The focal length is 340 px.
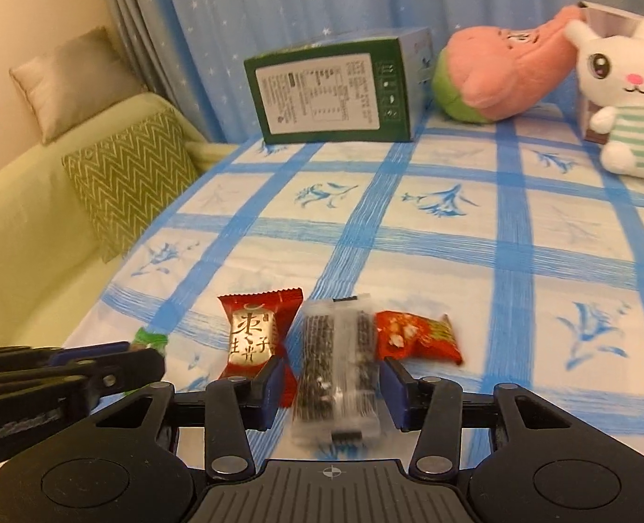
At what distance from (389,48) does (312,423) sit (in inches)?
14.07

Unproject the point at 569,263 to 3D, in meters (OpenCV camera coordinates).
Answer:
(0.176, -0.001, 0.206)

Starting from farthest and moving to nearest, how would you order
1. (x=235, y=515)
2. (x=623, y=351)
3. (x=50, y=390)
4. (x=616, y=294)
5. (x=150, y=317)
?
(x=150, y=317) → (x=616, y=294) → (x=623, y=351) → (x=50, y=390) → (x=235, y=515)

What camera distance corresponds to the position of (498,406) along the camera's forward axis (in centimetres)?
7.5

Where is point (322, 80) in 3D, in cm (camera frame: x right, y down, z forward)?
(0.0, -21.5, 37.6)

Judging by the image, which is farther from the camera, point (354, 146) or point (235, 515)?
point (354, 146)

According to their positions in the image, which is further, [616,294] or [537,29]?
[537,29]

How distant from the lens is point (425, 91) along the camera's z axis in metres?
0.435

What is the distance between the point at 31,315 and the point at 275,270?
1.098m

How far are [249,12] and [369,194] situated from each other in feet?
2.784

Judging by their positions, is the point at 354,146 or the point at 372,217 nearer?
the point at 372,217

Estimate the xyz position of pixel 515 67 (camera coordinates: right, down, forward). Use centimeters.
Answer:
(22.7, -23.6, 32.7)

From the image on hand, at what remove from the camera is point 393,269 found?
0.241 meters

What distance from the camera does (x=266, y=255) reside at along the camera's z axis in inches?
11.11

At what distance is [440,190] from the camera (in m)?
0.300

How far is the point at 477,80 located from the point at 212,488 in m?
0.421

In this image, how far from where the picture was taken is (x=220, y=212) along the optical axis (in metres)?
0.351

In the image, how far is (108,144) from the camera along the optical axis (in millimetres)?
896

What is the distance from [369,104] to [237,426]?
1.253ft

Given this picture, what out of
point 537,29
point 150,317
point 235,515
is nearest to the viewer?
point 235,515

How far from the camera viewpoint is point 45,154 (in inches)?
32.81

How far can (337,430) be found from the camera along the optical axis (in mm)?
146

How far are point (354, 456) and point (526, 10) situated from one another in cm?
74.4
